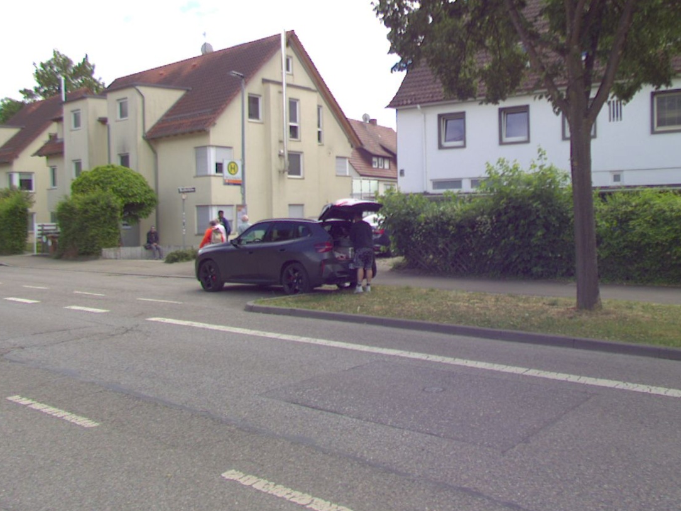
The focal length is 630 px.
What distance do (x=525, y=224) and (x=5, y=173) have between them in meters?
42.7

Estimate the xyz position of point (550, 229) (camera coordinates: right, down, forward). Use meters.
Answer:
(4.71, -0.57, 13.67)

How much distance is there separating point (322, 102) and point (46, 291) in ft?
71.9

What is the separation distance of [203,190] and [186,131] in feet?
9.34

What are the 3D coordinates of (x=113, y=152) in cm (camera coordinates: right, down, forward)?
(-1194, -534, 3421)

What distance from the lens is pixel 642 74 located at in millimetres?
10158

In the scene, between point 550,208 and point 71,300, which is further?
point 71,300

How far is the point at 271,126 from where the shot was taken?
32433 mm

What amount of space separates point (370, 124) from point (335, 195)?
32227mm

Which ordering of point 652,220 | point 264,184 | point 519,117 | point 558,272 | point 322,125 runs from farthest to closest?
point 322,125 → point 264,184 → point 519,117 → point 558,272 → point 652,220

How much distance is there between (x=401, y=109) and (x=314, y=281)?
1503 cm

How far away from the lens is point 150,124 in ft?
109

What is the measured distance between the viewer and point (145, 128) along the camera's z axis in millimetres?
33018

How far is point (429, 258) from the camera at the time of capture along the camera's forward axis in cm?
1612

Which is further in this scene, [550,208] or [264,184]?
[264,184]

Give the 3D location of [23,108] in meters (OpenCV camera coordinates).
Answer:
(-28.31, -12.90, 58.47)

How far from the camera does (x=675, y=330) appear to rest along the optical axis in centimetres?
765

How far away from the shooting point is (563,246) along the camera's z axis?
44.6 feet

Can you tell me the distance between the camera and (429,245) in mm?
15987

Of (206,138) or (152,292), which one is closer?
(152,292)

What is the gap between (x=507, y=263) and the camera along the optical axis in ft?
46.5

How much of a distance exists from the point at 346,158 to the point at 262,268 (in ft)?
80.2

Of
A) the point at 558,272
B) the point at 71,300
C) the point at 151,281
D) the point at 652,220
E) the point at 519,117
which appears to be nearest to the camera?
the point at 652,220
